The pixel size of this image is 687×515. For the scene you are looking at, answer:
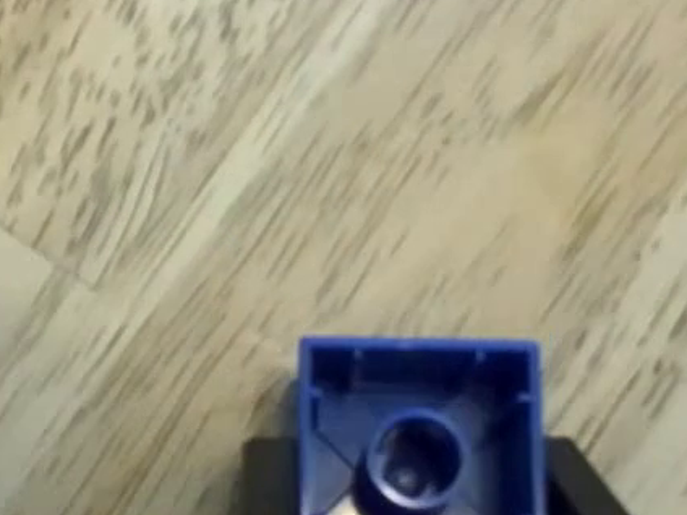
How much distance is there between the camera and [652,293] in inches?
7.33

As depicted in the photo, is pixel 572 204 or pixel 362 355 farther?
pixel 572 204

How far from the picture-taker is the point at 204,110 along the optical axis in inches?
6.92

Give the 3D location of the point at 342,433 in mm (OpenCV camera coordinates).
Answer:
(0, 24, 163)

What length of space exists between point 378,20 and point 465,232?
0.034 meters

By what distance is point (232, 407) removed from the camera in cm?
17.3

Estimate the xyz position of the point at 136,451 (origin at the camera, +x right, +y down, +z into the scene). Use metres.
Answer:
(-0.030, 0.028, 0.170)

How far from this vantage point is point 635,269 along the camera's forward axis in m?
0.186

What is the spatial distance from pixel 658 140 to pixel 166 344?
8.0 centimetres

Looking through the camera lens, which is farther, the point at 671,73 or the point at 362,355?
the point at 671,73

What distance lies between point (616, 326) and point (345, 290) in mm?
41

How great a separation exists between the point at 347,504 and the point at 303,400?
0.017 m

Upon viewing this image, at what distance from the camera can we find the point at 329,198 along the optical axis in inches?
7.01

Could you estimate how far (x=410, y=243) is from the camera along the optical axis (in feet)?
0.590

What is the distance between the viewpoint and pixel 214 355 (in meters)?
0.173

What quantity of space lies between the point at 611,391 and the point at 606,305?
1.3 cm

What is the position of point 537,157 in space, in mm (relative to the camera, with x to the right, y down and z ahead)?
(28, -14, 184)

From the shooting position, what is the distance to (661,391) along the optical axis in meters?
0.186

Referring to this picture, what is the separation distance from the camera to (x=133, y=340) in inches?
6.74

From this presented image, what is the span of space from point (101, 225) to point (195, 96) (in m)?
0.023
